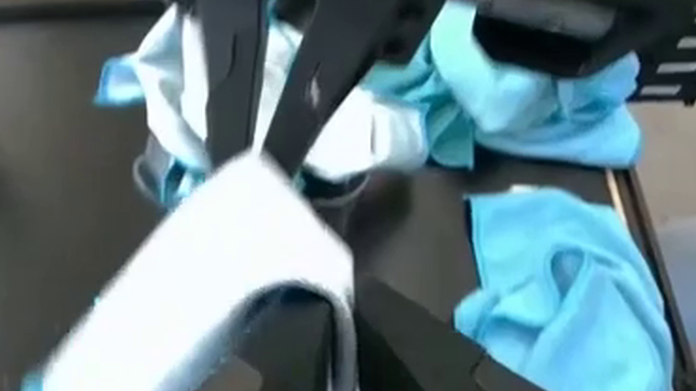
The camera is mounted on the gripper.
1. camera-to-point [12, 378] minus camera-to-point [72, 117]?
-11.4cm.
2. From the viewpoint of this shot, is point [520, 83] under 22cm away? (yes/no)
No.
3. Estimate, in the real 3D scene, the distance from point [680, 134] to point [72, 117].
156.0cm.
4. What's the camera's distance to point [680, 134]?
165.2cm.
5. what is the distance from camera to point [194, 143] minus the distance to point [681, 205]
-111.3cm.
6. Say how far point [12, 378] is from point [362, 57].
43.3cm.
